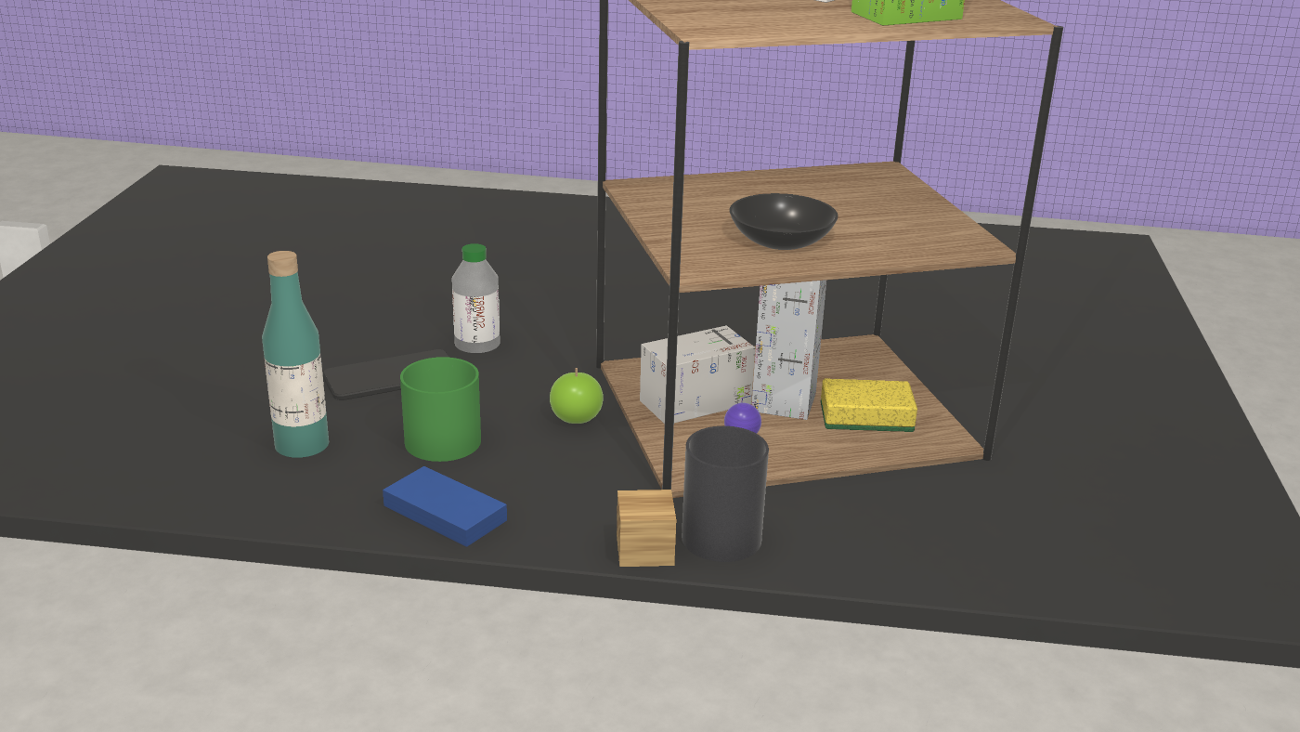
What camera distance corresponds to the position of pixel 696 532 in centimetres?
135.2

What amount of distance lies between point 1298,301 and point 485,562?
351.1cm

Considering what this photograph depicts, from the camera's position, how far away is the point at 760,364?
158.3 centimetres

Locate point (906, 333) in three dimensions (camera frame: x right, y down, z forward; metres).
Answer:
(0.349, -0.045, 1.835)

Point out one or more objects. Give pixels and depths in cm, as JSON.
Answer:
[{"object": "ball", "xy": [743, 417], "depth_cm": 153.0}, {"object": "box", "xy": [788, 347], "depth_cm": 156.4}]

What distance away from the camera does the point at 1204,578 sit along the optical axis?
1353mm

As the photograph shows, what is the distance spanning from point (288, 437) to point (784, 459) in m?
0.55

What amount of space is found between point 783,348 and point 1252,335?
2800 mm

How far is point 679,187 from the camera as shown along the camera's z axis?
1286 millimetres

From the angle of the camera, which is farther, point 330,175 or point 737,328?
point 330,175

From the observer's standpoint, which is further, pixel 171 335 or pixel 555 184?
pixel 555 184

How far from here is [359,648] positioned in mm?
2555

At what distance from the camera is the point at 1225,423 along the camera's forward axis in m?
1.64

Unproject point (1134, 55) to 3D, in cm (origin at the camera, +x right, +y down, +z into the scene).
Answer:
(157.2, -100.8, 438.3)

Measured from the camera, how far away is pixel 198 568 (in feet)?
9.06

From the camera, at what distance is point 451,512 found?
138.3cm

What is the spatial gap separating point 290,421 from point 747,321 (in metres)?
0.66

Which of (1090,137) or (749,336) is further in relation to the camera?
(1090,137)
